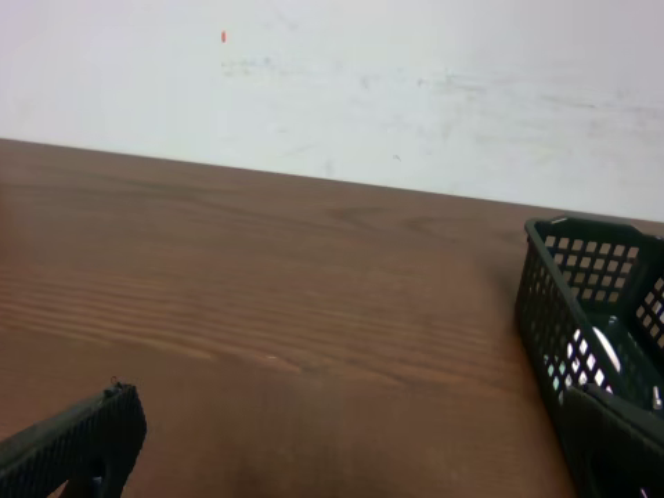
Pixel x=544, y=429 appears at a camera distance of 30 cm.
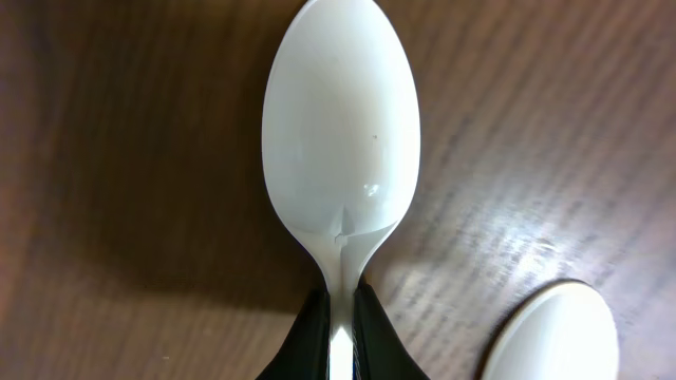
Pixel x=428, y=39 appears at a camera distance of 8 cm.
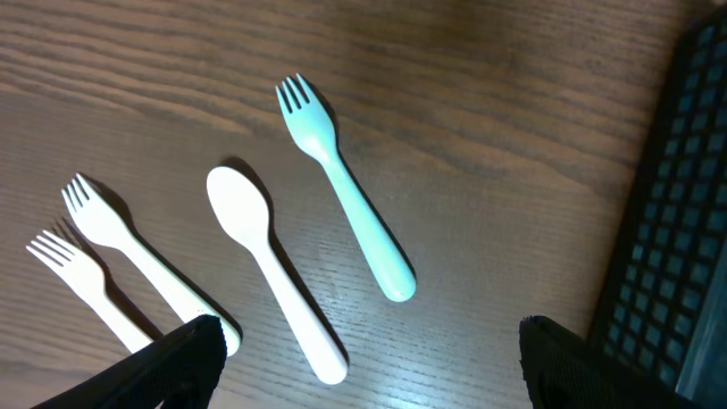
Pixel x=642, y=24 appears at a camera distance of 22 cm.
